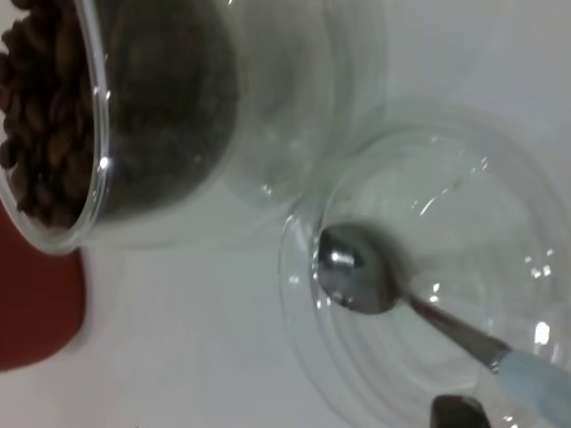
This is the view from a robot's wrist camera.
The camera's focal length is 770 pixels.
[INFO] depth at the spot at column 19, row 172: 22 cm
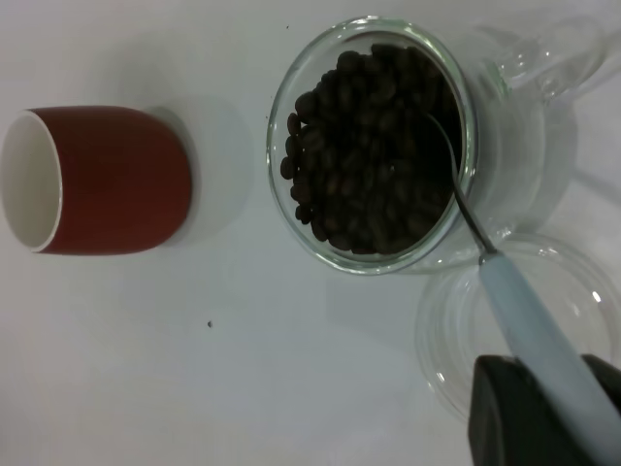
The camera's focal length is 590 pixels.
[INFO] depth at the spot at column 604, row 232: 23 cm
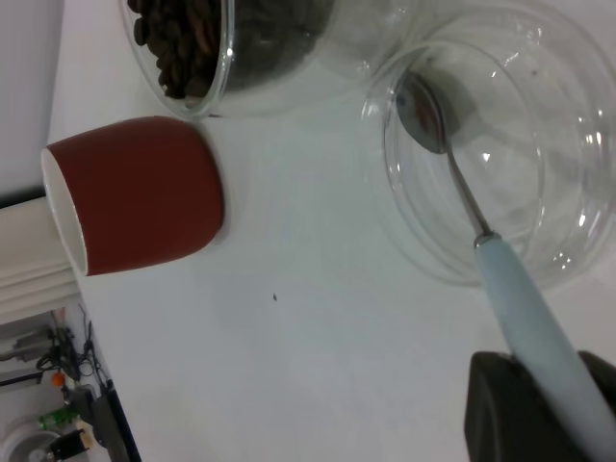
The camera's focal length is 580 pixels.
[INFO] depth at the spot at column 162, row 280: 54 cm
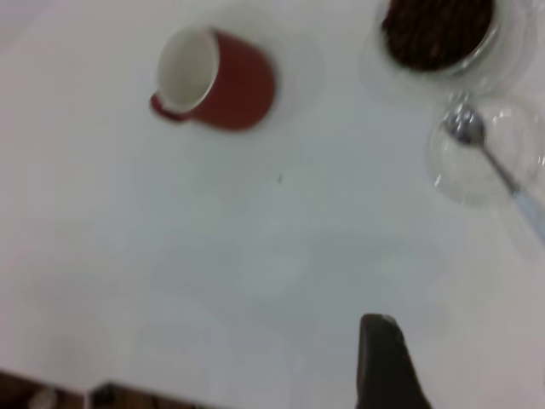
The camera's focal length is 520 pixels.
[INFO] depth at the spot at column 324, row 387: 48 cm
